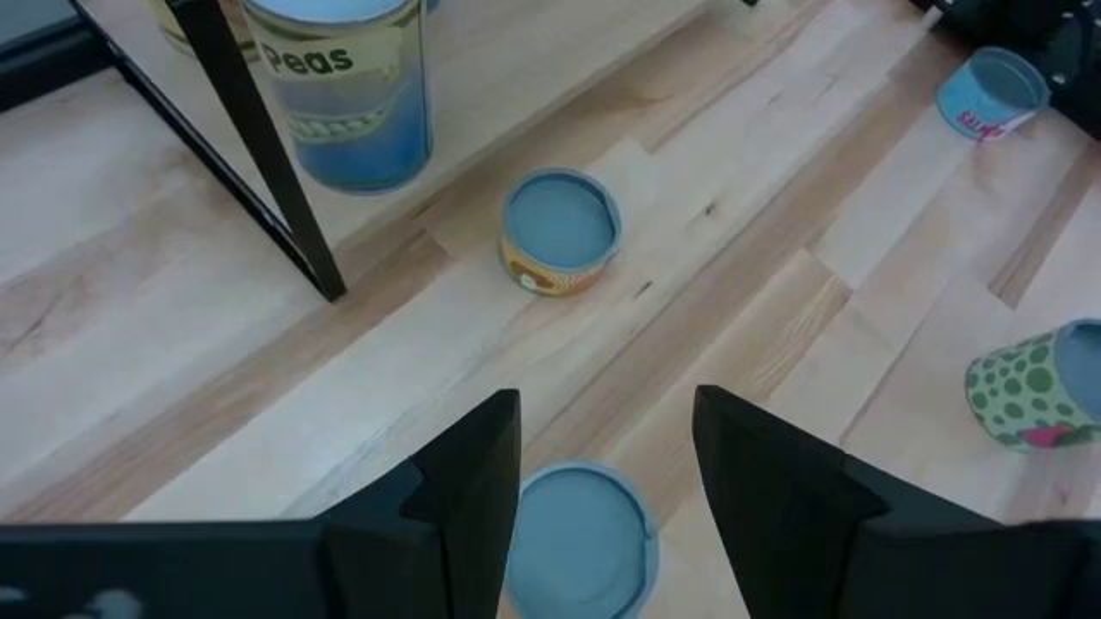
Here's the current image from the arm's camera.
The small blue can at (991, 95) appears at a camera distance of 16.2 inches.
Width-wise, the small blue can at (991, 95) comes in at 2.9 inches.
